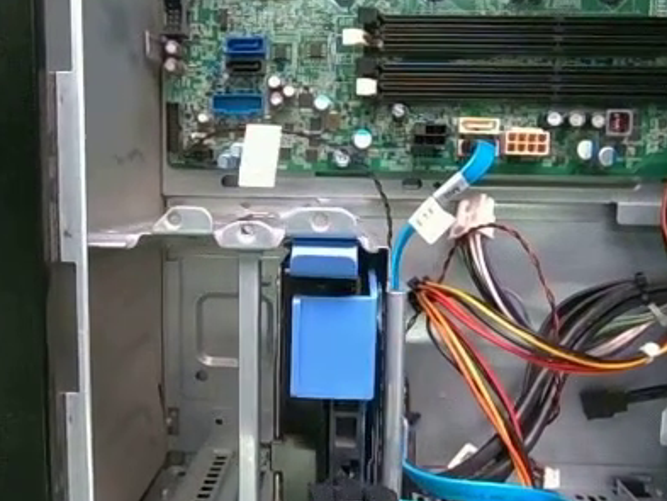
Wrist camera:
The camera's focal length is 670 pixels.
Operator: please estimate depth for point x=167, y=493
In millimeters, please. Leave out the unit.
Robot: 287
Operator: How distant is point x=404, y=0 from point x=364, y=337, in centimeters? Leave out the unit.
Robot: 18.3
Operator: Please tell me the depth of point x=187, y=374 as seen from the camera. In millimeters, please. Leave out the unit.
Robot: 328
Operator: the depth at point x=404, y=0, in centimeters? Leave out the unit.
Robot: 29.5
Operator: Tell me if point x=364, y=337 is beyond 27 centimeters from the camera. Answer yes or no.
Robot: no
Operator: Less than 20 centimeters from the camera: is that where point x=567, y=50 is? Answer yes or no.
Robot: no
